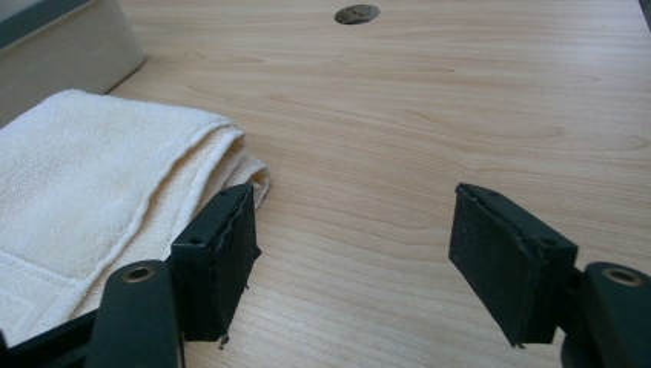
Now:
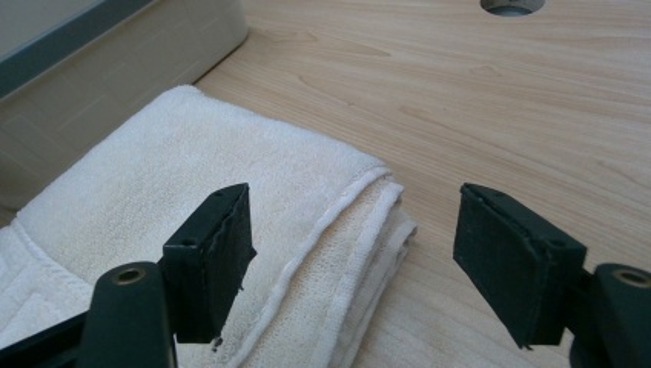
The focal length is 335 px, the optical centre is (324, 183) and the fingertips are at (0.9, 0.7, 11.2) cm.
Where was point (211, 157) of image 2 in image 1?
[91, 133]
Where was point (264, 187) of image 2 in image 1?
[134, 146]
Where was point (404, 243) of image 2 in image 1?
[254, 178]
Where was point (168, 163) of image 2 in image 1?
[52, 142]
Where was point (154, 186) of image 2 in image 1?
[39, 160]
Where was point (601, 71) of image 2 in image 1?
[413, 53]
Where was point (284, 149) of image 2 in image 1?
[151, 118]
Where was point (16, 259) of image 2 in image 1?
out of view
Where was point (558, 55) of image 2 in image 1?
[386, 47]
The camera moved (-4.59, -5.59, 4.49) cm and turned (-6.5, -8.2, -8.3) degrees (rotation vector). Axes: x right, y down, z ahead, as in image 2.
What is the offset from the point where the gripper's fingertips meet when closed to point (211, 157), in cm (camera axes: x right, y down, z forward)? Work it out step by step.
Same point in image 1: (91, 133)
Lens distortion: small
With the camera's turn undone = (91, 133) rotated by (6.5, 8.2, 8.3) degrees = (162, 71)
Parallax in y = 71 - 157 = -86 px
Pixels from centre = 71 - 183 = -112 px
Depth = (focal length * move down - pixels from centre * move ahead) / parallax = (335 * (-5.59) - (-112) * 4.49) / (-86) = (-1872.65 - (-502.88)) / (-86) = -1369.77 / (-86) = 15.9 cm
Right of the camera = (x - centre x) * depth / focal length = (211 - 324) * 15.9 / 335 = -5.4 cm
Down from the camera = (y - centre y) * depth / focal length = (157 - 183) * 15.9 / 335 = -1.2 cm
From the fingertips = (right, down, depth) - fingertips = (-5.4, -1.2, 15.9) - (0.9, 0.7, 11.2) = (-6.3, -1.9, 4.7) cm
Between the fingers? no
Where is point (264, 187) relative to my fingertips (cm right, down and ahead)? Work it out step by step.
Same point in image 1: (134, 146)
Lens distortion: small
With the camera's turn undone = (134, 146) rotated by (6.5, 8.2, 8.3) degrees = (199, 88)
Parallax in y = 88 - 187 = -99 px
Pixels from centre = 88 - 183 = -95 px
Depth = (focal length * move down - pixels from centre * move ahead) / parallax = (335 * (-5.59) - (-95) * 4.49) / (-99) = (-1872.65 - (-426.55)) / (-99) = -1446.1 / (-99) = 14.6 cm
Right of the camera = (x - centre x) * depth / focal length = (264 - 324) * 14.6 / 335 = -2.6 cm
Down from the camera = (y - centre y) * depth / focal length = (187 - 183) * 14.6 / 335 = 0.2 cm
From the fingertips = (right, down, depth) - fingertips = (-2.6, 0.2, 14.6) - (0.9, 0.7, 11.2) = (-3.5, -0.5, 3.4) cm
Between the fingers? no
